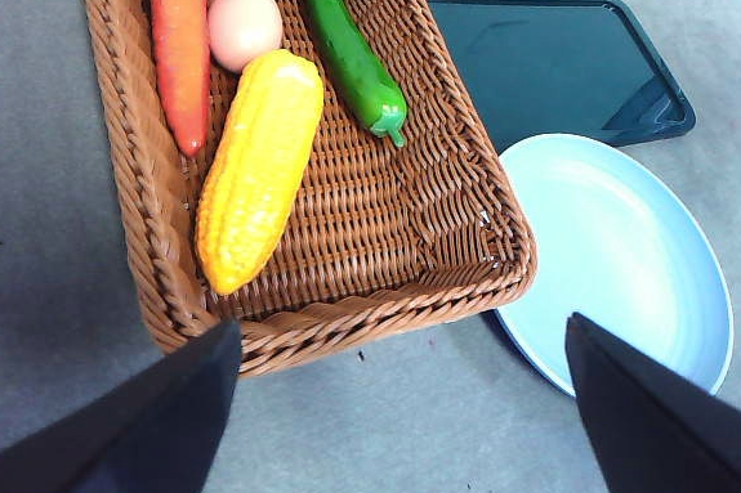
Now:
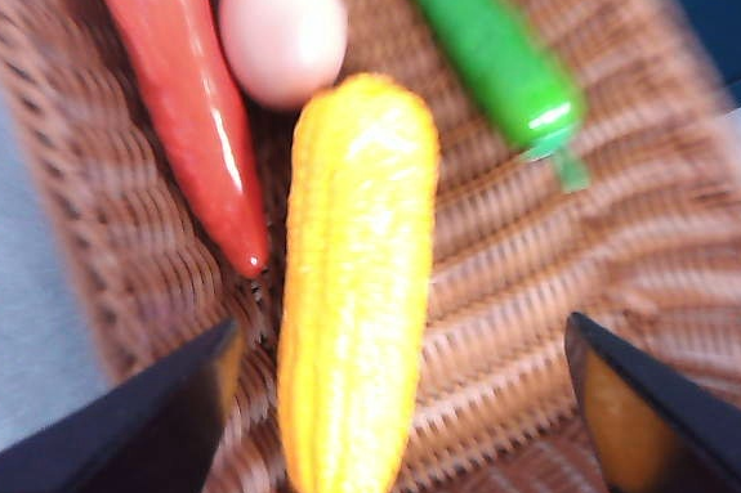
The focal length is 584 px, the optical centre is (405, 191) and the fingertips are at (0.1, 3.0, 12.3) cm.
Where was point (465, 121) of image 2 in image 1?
[343, 118]
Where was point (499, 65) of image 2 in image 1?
[366, 79]
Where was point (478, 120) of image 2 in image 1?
[350, 120]
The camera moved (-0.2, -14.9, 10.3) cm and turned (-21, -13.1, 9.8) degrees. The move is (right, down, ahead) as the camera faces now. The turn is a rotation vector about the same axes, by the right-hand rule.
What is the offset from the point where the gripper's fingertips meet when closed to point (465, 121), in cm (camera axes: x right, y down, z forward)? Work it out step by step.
Same point in image 1: (343, 118)
Lens distortion: small
With the camera's turn undone = (343, 118) rotated by (21, 13.1, -9.8) degrees = (446, -119)
Disparity in y = -119 - 121 = -240 px
Pixels from centre = -119 - 191 = -310 px
Depth = (focal length * move down - pixels from centre * move ahead) / disparity = (584 * (-14.9) - (-310) * 10.3) / (-240) = (-8701.6 - (-3193)) / (-240) = -5508.6 / (-240) = 23.0 cm
Right of the camera = (x - centre x) * depth / focal length = (465 - 405) * 23.0 / 584 = 2.4 cm
Down from the camera = (y - centre y) * depth / focal length = (121 - 191) * 23.0 / 584 = -2.8 cm
From the fingertips = (right, down, depth) - fingertips = (2.4, -2.8, 23.0) - (0.1, 3.0, 12.3) = (2.3, -5.8, 10.7) cm
Is that point where the fingertips would close? no
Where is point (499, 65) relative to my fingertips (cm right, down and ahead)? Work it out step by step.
Same point in image 1: (366, 79)
Lens distortion: small
With the camera's turn undone = (366, 79) rotated by (21, 13.1, -9.8) degrees = (463, -176)
Disparity in y = -176 - 65 = -241 px
Pixels from centre = -176 - 191 = -367 px
Depth = (focal length * move down - pixels from centre * move ahead) / disparity = (584 * (-14.9) - (-367) * 10.3) / (-241) = (-8701.6 - (-3780.1)) / (-241) = -4921.5 / (-241) = 20.4 cm
Right of the camera = (x - centre x) * depth / focal length = (499 - 405) * 20.4 / 584 = 3.3 cm
Down from the camera = (y - centre y) * depth / focal length = (65 - 191) * 20.4 / 584 = -4.4 cm
From the fingertips = (right, down, depth) - fingertips = (3.3, -4.4, 20.4) - (0.1, 3.0, 12.3) = (3.2, -7.4, 8.1) cm
Is that point where the fingertips would close? no
